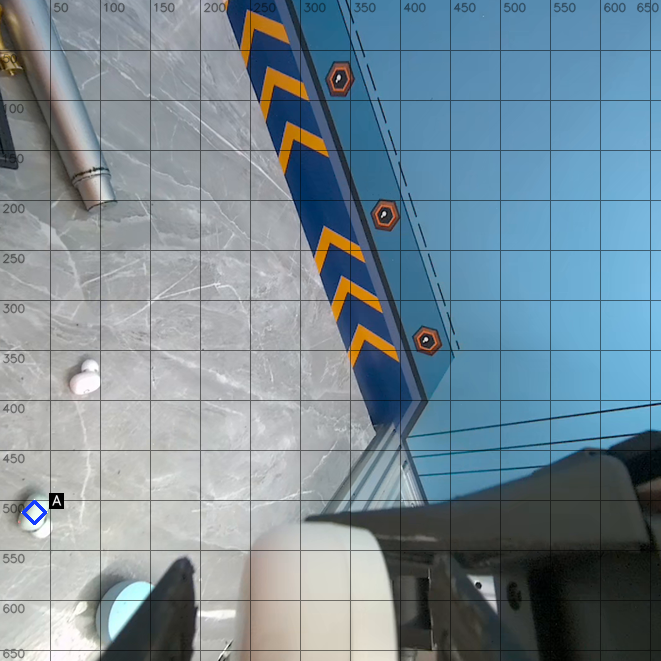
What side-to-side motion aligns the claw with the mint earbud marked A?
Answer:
Left 179 mm.
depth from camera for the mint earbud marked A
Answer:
Approximately 276 mm.
